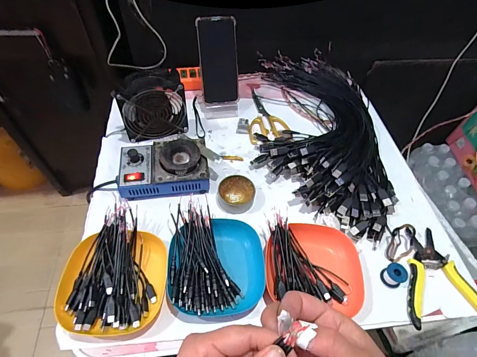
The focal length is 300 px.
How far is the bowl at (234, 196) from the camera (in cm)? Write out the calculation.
Opposite edges: (236, 174), (236, 214)
Actual size across the line of sight: about 6.9 cm
Apparent size = 214 - 174 = 40 px
Depth = focal length * actual size / apparent size = 300 * 6.9 / 40 = 51.8 cm
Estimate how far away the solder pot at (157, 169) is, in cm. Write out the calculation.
Opposite edges: (117, 177), (208, 167)
Actual size across the line of sight: about 16.1 cm
Apparent size = sqrt((208 - 117)^2 + (177 - 167)^2) = 92 px
Depth = focal length * actual size / apparent size = 300 * 16.1 / 92 = 52.5 cm
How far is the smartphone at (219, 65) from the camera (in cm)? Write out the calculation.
Opposite edges: (214, 16), (219, 103)
Actual size across the line of sight: about 18.2 cm
Apparent size = sqrt((219 - 214)^2 + (103 - 16)^2) = 87 px
Depth = focal length * actual size / apparent size = 300 * 18.2 / 87 = 62.8 cm
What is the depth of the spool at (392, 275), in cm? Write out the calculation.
Opposite edges: (383, 284), (404, 266)
Actual size across the line of sight: about 4.0 cm
Apparent size = sqrt((404 - 383)^2 + (284 - 266)^2) = 28 px
Depth = focal length * actual size / apparent size = 300 * 4.0 / 28 = 42.9 cm
